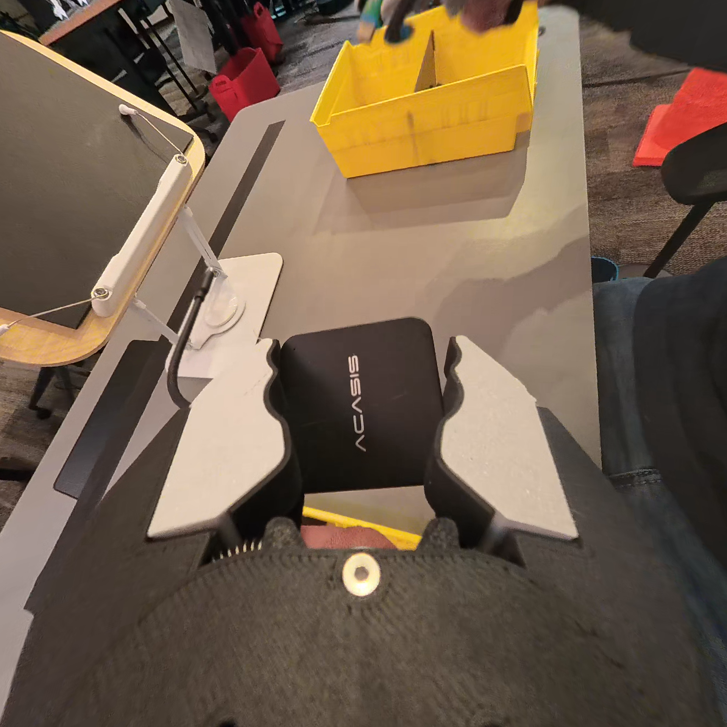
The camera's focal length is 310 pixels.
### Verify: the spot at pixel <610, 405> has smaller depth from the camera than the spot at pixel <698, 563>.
No.

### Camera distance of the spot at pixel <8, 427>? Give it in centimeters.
179.5 cm.

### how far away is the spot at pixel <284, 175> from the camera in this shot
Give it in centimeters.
60.5 cm.

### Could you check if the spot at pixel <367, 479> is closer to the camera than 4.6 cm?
No.

